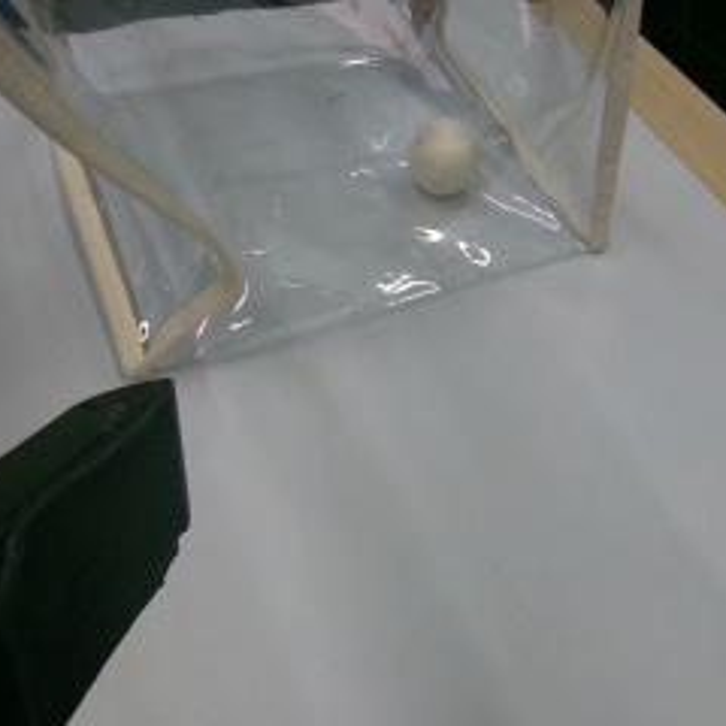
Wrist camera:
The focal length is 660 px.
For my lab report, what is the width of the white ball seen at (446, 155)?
1.5 inches
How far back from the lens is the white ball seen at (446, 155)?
13.6 inches
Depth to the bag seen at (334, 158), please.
14.7 inches
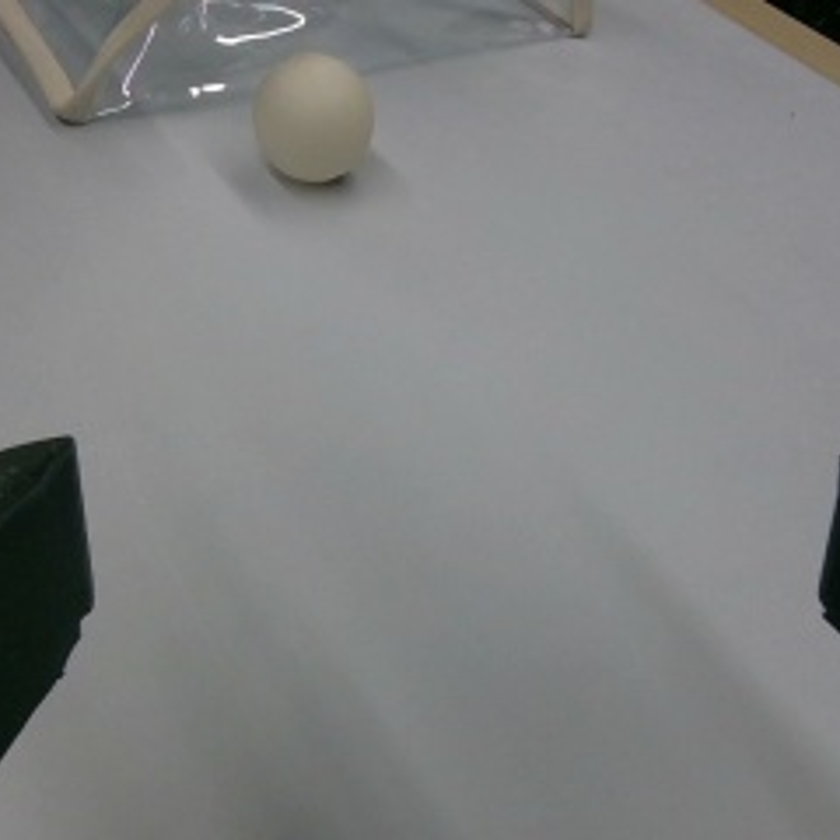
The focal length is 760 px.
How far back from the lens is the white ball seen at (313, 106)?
9.3 inches
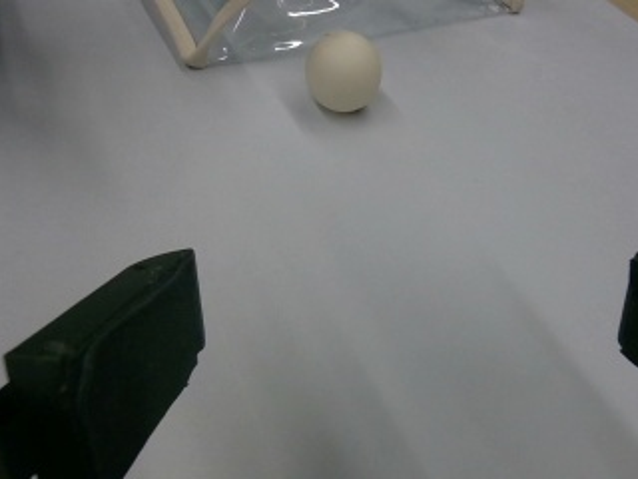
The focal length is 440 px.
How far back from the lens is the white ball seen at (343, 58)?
8.3 inches
